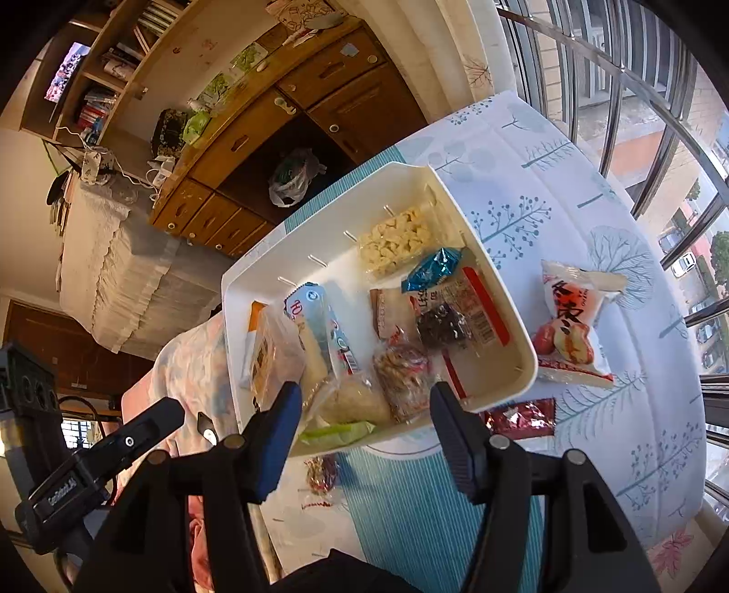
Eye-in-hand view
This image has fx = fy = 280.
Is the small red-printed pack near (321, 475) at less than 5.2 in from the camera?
Nope

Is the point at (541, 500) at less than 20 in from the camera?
Yep

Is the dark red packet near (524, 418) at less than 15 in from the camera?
Yep

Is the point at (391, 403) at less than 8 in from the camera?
Nope

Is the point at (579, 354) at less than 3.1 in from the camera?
Nope

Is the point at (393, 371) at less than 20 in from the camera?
Yep

